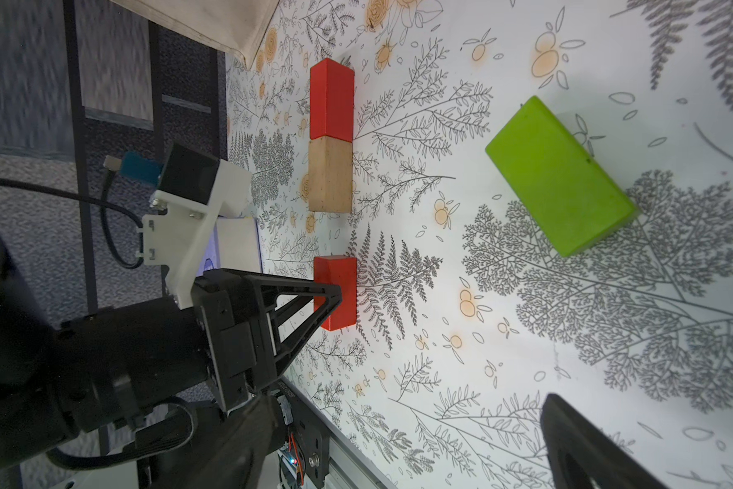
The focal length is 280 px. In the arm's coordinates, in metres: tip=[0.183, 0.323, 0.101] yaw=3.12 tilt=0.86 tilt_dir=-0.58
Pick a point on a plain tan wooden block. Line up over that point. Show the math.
Plain tan wooden block: pixel (330, 176)
Going straight down, the gripper lands at: (516, 340)
Offset right in the picture ≈ -0.154 m
Offset up in the picture ≈ 0.104 m
Picture right, in the arm's axes = (cos(yaw), sin(yaw)) = (cos(3.12), sin(3.12)) = (-1.000, 0.022)
Picture up, in the arm's axes = (-sin(yaw), cos(yaw)) = (-0.022, -1.000)
Move = offset right × picture right + offset up × picture up = -0.154 × (-1.000, 0.022) + 0.104 × (-0.022, -1.000) = (0.152, -0.107) m
Target = tip + move = (0.183, 0.323) + (0.152, -0.107) = (0.335, 0.216) m
Length of the move = √(0.152² + (-0.107)²) = 0.186 m
Lined up before moving (within 0.02 m)? 0.186 ≥ 0.02, so no
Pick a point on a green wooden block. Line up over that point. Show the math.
Green wooden block: pixel (559, 176)
Going straight down, the gripper lands at: (516, 340)
Offset right in the picture ≈ 0.028 m
Offset up in the picture ≈ 0.079 m
Picture right, in the arm's axes = (cos(yaw), sin(yaw)) = (cos(3.12), sin(3.12)) = (-1.000, 0.022)
Picture up, in the arm's axes = (-sin(yaw), cos(yaw)) = (-0.022, -1.000)
Move = offset right × picture right + offset up × picture up = 0.028 × (-1.000, 0.022) + 0.079 × (-0.022, -1.000) = (-0.030, -0.078) m
Target = tip + move = (0.183, 0.323) + (-0.030, -0.078) = (0.153, 0.245) m
Length of the move = √((-0.030)² + (-0.078)²) = 0.084 m
Lined up before moving (within 0.02 m)? 0.084 ≥ 0.02, so no
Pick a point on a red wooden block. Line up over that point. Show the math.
Red wooden block: pixel (330, 102)
Going straight down, the gripper lands at: (516, 340)
Offset right in the picture ≈ -0.152 m
Offset up in the picture ≈ 0.162 m
Picture right, in the arm's axes = (cos(yaw), sin(yaw)) = (cos(3.12), sin(3.12)) = (-1.000, 0.022)
Picture up, in the arm's axes = (-sin(yaw), cos(yaw)) = (-0.022, -1.000)
Move = offset right × picture right + offset up × picture up = -0.152 × (-1.000, 0.022) + 0.162 × (-0.022, -1.000) = (0.148, -0.165) m
Target = tip + move = (0.183, 0.323) + (0.148, -0.165) = (0.331, 0.158) m
Length of the move = √(0.148² + (-0.165)²) = 0.222 m
Lined up before moving (within 0.02 m)? 0.222 ≥ 0.02, so no
